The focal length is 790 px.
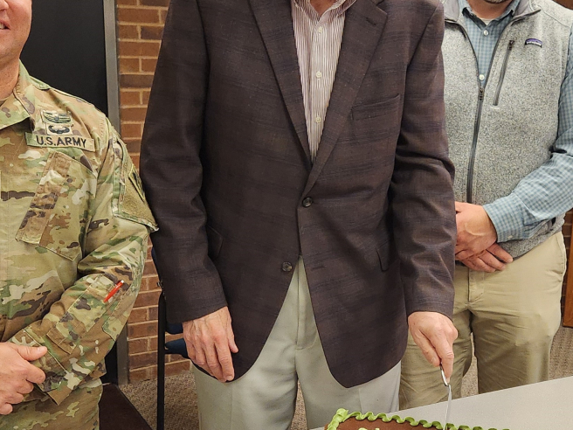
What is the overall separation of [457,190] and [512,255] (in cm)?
23

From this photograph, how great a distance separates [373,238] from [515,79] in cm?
70

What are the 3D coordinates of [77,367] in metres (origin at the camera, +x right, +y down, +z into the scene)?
(-0.37, 0.27, 1.43)

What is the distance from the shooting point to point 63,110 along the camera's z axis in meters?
1.52

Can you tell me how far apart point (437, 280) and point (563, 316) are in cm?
321

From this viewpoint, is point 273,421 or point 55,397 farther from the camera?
point 273,421

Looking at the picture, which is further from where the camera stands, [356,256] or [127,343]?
[127,343]

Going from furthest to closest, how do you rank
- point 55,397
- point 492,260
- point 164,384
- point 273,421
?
point 164,384
point 492,260
point 273,421
point 55,397

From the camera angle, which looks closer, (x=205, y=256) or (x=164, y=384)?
(x=205, y=256)

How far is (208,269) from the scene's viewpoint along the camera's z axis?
5.24 feet

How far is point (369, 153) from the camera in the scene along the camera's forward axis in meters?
1.60

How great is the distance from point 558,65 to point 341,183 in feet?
2.76

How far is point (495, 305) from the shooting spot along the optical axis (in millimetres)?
2104

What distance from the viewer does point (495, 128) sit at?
206 cm

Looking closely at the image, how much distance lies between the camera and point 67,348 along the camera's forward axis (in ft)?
4.63

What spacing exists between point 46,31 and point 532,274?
2.36m

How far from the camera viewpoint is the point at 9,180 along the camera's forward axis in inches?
56.0

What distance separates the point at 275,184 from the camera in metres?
1.58

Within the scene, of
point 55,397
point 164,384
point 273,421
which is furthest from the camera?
point 164,384

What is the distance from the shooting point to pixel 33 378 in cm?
137

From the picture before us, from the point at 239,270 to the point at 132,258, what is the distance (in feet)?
0.76

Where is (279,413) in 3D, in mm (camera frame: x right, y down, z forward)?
(-13, 432, 1718)

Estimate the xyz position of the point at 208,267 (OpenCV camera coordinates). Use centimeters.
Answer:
(-16, 10, 160)
